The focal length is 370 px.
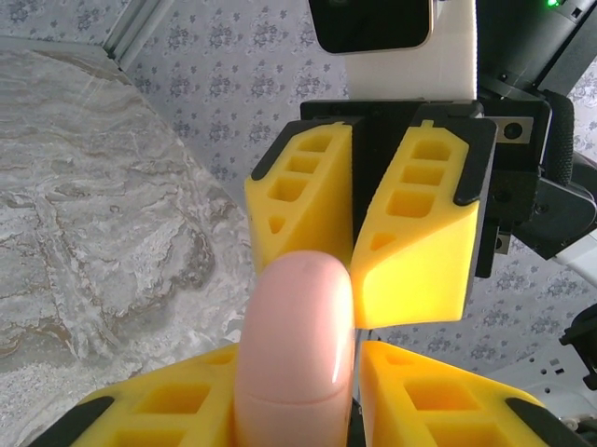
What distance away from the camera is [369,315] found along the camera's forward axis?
0.082 meters

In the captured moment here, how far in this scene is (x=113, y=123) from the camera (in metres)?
0.560

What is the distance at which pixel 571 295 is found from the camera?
0.667 metres

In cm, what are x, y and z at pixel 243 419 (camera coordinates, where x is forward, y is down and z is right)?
(5.9, 3.2, -0.8)

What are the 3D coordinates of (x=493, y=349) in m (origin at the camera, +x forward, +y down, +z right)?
(0.747, 0.260, 0.407)

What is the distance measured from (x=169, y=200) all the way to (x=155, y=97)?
0.300 m

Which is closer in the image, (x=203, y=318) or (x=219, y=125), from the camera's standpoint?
(x=203, y=318)

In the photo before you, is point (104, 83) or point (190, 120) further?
point (190, 120)

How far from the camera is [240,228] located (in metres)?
0.657

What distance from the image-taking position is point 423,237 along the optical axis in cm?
8.0

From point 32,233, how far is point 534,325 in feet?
2.743

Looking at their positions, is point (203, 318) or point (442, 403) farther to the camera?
point (203, 318)

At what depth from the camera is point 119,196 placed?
492 mm

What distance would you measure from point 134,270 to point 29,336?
0.135 metres

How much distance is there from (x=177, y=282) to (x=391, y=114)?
415 millimetres

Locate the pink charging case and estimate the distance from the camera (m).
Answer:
(297, 345), 0.058 m

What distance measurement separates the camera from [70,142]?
1.572 ft

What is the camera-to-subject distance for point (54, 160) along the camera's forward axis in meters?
0.446
